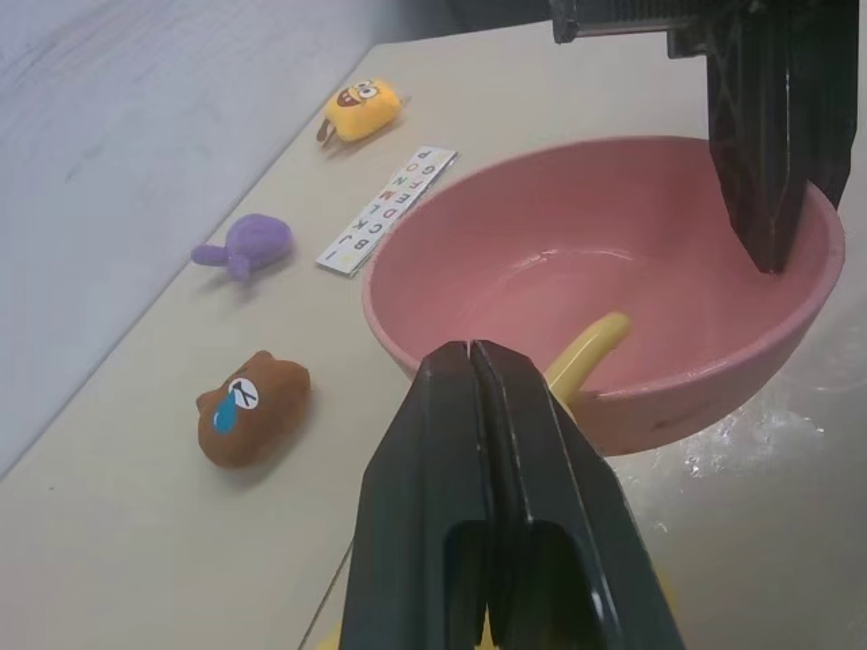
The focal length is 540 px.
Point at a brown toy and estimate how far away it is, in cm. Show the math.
Pixel: (254, 412)
Edge pixels: (202, 450), (306, 370)
Apparent span = √((306 - 202)² + (450 - 370)²) = 131 px
True span ≈ 9.7 cm
Distance from the camera = focal length × true span / apparent span = 540 × 9.7 / 131 = 40.0 cm
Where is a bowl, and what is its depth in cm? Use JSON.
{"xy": [558, 237], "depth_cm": 21.8}
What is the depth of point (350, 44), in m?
0.84
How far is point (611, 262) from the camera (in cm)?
20.8
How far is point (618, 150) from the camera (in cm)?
19.8
